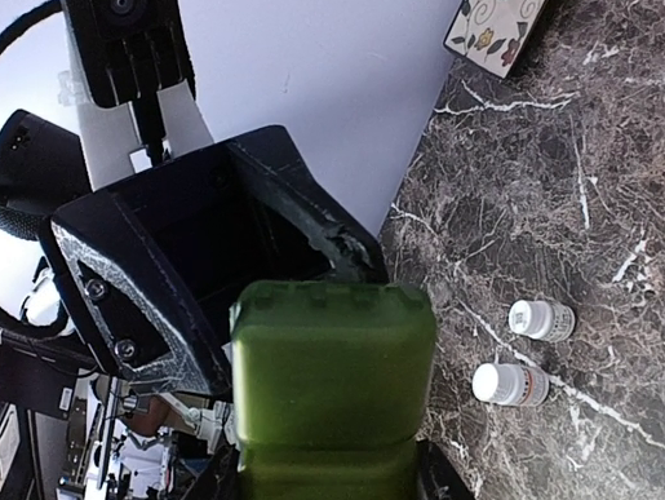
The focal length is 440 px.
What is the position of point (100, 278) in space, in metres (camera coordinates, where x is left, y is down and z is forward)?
(0.073, 0.009, 0.126)

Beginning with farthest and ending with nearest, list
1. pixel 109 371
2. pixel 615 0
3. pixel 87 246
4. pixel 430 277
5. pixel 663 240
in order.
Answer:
1. pixel 430 277
2. pixel 615 0
3. pixel 663 240
4. pixel 109 371
5. pixel 87 246

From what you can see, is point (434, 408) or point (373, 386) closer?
point (373, 386)

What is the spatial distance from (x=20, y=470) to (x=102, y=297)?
6.172 metres

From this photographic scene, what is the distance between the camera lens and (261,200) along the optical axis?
14.3cm

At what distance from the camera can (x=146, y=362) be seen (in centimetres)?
12.6

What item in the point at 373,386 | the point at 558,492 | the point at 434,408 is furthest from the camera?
the point at 434,408

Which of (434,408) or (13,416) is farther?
(13,416)

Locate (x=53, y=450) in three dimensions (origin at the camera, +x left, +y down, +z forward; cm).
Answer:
(361.2, 263.1, 457.0)

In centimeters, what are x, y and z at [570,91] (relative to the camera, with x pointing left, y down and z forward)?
(-22.9, -15.1, 36.5)

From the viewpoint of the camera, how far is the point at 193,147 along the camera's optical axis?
155 millimetres

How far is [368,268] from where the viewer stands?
0.098m

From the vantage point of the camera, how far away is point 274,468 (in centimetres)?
7.5

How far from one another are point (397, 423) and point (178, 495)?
12.124 feet

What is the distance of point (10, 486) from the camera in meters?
3.835

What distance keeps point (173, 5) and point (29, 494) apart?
6465mm

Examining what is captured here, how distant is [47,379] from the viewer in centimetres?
82.5

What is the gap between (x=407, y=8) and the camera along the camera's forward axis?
0.598 meters

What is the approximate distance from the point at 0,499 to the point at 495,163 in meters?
5.834

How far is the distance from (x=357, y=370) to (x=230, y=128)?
0.618m

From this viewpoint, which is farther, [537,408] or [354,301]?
[537,408]

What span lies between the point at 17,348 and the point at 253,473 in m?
0.961

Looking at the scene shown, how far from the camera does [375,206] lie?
739 mm
